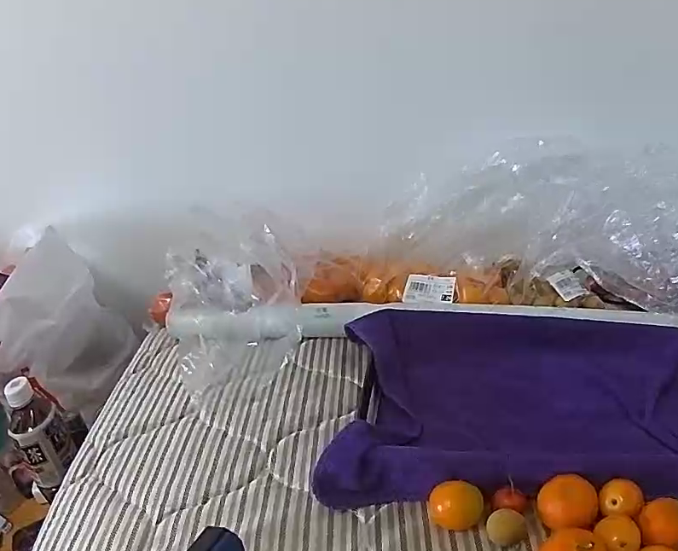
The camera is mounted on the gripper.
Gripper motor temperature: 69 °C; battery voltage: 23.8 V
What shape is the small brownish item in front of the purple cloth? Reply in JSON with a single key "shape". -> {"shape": "round"}
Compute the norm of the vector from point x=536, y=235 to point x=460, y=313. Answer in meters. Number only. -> 0.169
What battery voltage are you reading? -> 23.8 V
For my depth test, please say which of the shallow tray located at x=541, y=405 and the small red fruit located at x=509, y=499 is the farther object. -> shallow tray
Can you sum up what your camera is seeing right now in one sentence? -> A striped mattress against a white wall holds a purple cloth draped over a tray, a group of mostly orange fruit in front of it, and clear plastic bags of fruit behind, with a drink bottle and a white bag off to the left.
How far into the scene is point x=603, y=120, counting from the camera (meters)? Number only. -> 0.583
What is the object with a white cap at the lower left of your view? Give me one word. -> Bottle
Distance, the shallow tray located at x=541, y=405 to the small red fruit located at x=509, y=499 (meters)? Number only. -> 0.127
